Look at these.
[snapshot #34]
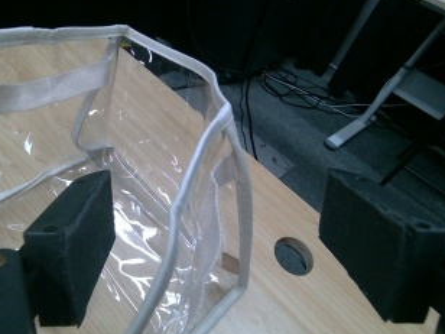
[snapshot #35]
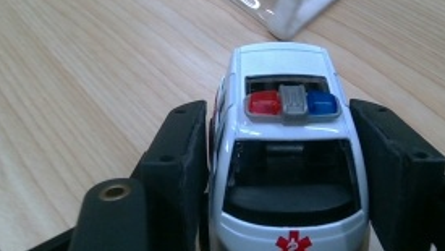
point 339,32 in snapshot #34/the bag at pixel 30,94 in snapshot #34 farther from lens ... Point 339,32 in snapshot #34.
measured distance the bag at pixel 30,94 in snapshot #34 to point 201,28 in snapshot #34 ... 56 inches.
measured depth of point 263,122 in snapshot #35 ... 3 inches.
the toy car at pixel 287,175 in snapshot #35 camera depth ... 3 inches.
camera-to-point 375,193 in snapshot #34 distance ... 3 inches.
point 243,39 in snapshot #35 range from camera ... 6 inches.
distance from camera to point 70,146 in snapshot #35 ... 5 inches.
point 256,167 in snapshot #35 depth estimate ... 3 inches.
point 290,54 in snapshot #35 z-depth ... 3 inches.
